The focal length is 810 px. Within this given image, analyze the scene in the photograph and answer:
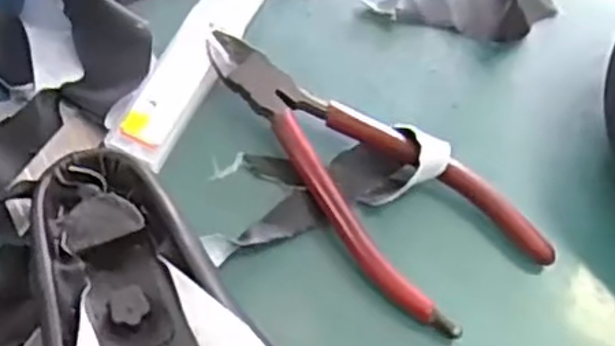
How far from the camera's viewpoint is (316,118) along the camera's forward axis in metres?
0.346

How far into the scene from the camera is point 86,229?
0.905 feet

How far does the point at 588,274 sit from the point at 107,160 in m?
0.190

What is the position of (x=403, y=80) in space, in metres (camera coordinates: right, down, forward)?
(0.042, -0.041, 0.367)

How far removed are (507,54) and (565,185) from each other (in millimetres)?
69

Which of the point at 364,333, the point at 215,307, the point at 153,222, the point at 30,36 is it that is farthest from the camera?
the point at 30,36

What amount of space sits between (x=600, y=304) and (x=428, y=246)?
6.6cm

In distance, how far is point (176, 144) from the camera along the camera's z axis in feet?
1.099

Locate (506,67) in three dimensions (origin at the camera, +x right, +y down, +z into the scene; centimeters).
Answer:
(8.8, -4.7, 37.7)

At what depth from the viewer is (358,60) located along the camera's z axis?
368mm

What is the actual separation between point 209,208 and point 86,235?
0.061 meters

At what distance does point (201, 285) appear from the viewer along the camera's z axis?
259 millimetres

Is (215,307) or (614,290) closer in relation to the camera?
(215,307)

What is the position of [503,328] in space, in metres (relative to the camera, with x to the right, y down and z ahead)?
(0.073, 0.058, 0.320)

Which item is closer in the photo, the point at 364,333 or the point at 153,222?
the point at 153,222

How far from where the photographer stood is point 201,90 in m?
0.345

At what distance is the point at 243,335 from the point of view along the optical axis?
24.7cm

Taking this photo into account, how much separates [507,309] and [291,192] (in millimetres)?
93

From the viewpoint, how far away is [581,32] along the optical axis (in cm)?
38.6

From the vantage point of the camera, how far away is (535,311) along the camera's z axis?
32.4 centimetres

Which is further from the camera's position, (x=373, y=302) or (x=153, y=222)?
(x=373, y=302)

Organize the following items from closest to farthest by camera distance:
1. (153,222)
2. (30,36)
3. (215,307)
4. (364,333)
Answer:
(215,307)
(153,222)
(364,333)
(30,36)

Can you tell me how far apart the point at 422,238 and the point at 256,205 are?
6.7 cm
